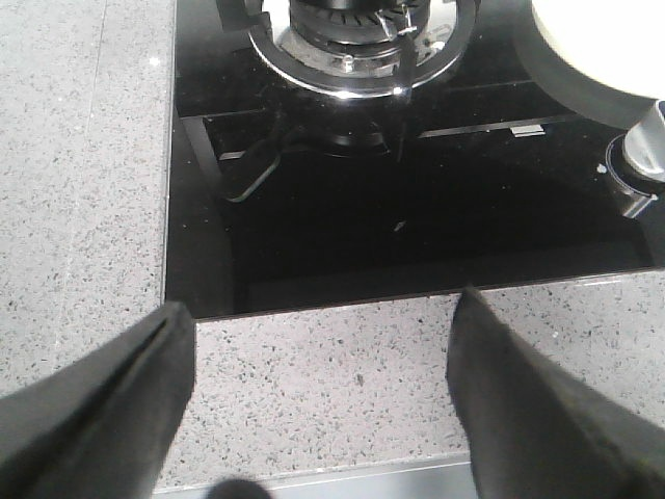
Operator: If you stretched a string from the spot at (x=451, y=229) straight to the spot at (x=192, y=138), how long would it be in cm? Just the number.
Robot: 18.8
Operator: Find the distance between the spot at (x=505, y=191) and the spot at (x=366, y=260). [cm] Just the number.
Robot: 10.2
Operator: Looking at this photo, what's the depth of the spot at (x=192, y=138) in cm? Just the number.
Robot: 35.9
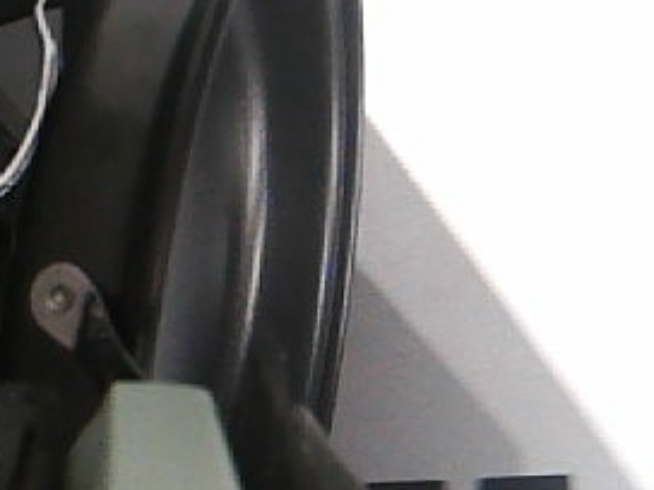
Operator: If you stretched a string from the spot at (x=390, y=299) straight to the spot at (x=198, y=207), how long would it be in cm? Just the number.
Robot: 36.0
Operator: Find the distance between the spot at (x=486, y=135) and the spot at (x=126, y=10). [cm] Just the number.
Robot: 48.6
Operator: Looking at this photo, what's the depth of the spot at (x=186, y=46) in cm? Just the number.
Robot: 18.3
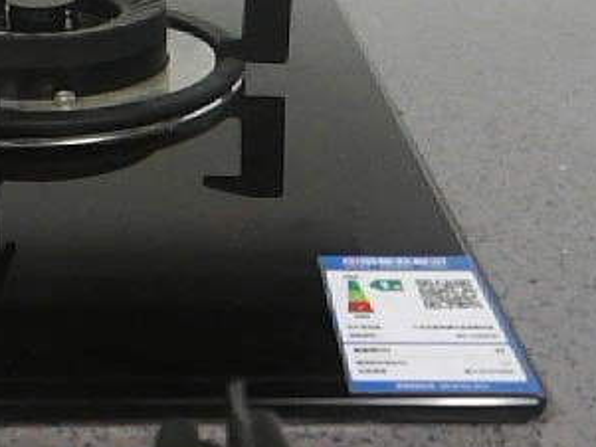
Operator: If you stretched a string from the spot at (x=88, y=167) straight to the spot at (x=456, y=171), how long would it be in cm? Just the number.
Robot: 13.8
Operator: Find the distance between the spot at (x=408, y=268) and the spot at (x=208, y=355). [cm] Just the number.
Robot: 7.4
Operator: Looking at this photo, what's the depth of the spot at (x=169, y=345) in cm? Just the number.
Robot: 25.0
